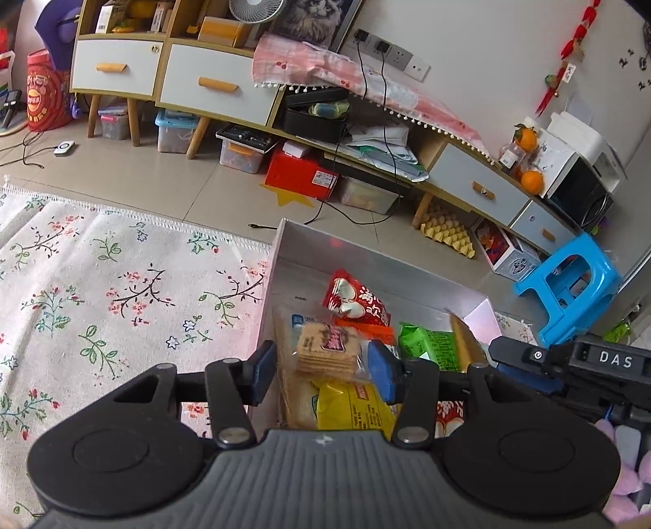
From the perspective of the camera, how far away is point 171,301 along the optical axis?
0.21 meters

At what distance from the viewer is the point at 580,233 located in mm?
1063

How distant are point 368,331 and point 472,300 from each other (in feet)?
0.54

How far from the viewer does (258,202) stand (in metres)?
0.89

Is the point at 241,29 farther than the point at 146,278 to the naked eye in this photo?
Yes

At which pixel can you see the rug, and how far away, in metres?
(102, 293), 0.183 metres

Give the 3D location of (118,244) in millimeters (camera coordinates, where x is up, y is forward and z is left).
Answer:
(27, 213, 172)

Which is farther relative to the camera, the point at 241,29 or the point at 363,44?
the point at 363,44

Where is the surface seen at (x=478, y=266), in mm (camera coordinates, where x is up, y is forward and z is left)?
(43, 1181, -669)

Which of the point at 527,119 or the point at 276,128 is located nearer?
the point at 276,128

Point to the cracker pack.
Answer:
(328, 351)

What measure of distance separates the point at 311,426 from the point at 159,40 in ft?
3.24

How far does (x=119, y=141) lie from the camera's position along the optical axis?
0.83 metres

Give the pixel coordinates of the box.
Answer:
[309, 248]

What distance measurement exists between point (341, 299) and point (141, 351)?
15.3 centimetres

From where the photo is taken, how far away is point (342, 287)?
244 millimetres

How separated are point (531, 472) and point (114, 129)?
3.994 feet

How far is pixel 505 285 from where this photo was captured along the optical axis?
3.896ft

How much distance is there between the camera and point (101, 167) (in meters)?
0.72

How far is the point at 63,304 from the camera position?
160mm
